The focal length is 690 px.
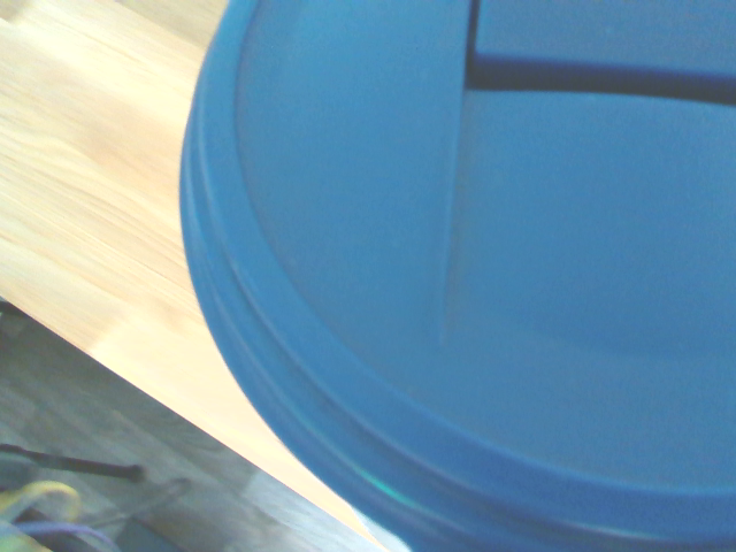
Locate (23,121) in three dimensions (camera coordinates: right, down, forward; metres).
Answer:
(-0.228, -0.104, 0.467)

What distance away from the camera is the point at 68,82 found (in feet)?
1.550

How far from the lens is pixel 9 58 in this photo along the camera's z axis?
1.569 ft

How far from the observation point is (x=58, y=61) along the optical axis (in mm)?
477

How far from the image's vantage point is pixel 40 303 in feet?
1.425

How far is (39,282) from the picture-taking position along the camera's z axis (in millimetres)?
438

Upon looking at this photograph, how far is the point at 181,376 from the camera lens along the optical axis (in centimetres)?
41.7

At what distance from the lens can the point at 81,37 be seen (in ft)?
1.580

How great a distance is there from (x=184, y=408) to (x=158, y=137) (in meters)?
0.179

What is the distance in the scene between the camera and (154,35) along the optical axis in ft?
1.576

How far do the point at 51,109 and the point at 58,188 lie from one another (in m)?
0.056

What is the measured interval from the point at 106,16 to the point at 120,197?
0.443ft

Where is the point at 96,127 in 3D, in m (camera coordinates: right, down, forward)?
(-0.179, -0.099, 0.463)

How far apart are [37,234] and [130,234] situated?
0.194 feet

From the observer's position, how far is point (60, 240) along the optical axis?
44.5 centimetres

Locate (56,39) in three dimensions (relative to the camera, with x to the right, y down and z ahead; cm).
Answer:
(-21.2, -16.3, 48.1)
